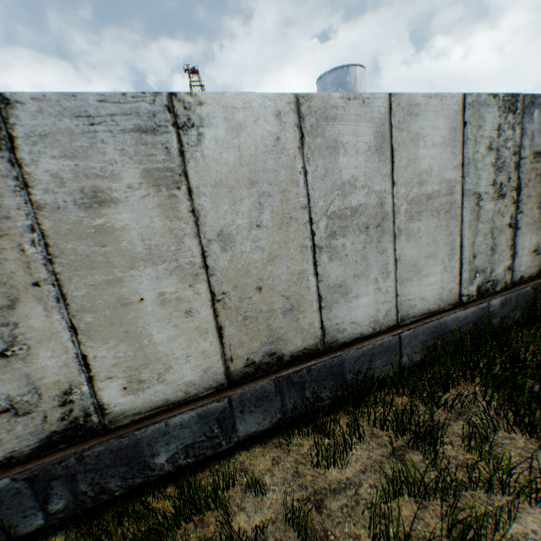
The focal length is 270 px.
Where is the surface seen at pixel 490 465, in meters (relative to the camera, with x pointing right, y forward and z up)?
(2.15, 2.65, -1.91)

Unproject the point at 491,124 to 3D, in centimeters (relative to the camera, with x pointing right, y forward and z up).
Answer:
(309, 378, 204)

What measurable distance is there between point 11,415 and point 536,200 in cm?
729

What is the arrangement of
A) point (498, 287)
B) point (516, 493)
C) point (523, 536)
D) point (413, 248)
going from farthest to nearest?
point (498, 287) > point (413, 248) > point (516, 493) > point (523, 536)

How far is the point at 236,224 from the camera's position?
107 inches

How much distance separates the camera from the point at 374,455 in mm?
2918

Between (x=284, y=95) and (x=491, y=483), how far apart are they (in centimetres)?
404

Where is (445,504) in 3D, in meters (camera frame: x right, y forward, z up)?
(1.54, 2.38, -2.06)

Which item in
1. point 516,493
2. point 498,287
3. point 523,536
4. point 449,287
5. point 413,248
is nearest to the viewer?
point 523,536

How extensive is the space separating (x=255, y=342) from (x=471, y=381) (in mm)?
3048

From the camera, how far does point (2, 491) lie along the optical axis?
7.70ft

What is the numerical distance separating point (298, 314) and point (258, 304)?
0.53 metres

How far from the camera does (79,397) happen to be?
2477mm

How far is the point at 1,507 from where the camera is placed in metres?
2.36

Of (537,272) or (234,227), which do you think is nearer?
(234,227)

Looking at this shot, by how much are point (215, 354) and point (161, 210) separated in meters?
1.55

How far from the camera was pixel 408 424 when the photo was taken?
3.23 meters

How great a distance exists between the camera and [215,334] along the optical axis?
9.33 feet

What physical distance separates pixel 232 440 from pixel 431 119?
4.56 m

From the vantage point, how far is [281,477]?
9.27 feet

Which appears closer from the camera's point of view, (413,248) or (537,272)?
(413,248)

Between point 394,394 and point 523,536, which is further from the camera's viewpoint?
point 394,394

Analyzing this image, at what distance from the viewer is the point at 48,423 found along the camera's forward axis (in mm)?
2422
